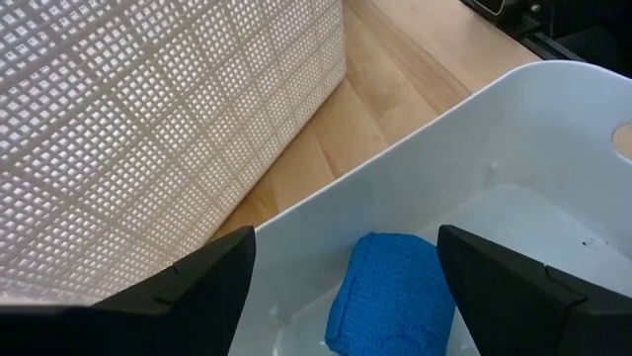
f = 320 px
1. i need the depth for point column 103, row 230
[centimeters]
14.9 cm
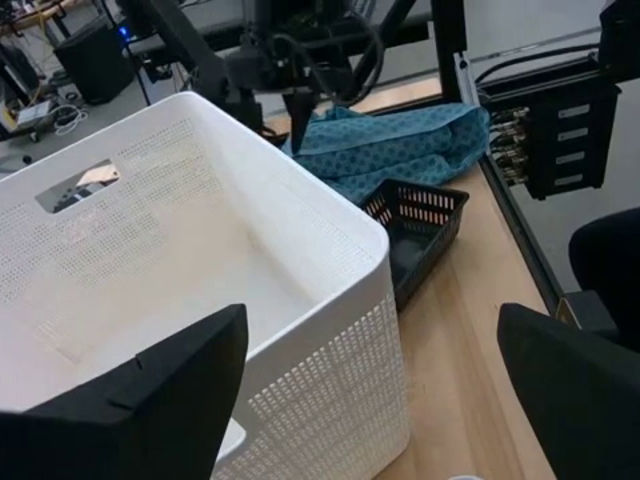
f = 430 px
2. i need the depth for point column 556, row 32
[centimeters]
247.4 cm
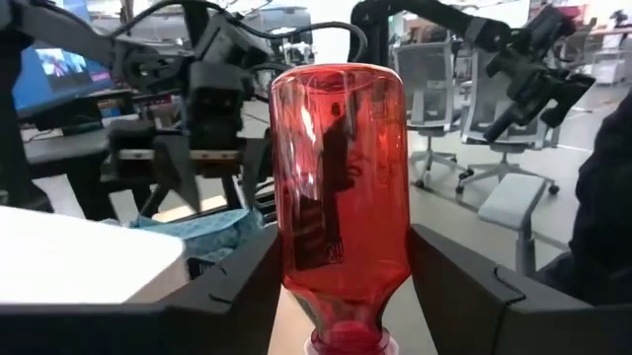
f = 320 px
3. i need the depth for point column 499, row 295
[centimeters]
6.1 cm
